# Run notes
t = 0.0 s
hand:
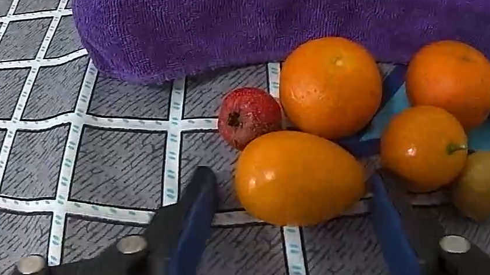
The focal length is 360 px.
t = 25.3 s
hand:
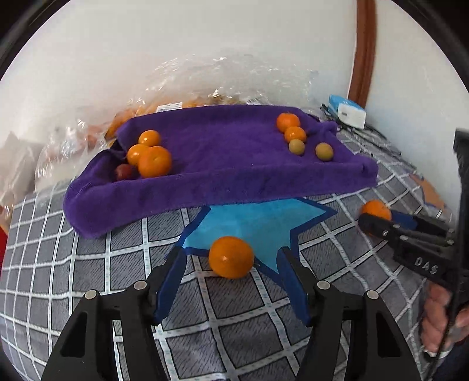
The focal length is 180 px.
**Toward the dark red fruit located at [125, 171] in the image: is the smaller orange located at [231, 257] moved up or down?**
Up

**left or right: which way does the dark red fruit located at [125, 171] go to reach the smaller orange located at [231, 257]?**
Right

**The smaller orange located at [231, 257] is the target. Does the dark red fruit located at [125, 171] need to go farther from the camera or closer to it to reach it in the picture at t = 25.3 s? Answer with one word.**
Closer

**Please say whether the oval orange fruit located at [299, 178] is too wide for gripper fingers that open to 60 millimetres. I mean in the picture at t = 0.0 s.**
No

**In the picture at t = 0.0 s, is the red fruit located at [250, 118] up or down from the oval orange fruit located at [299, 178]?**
Up

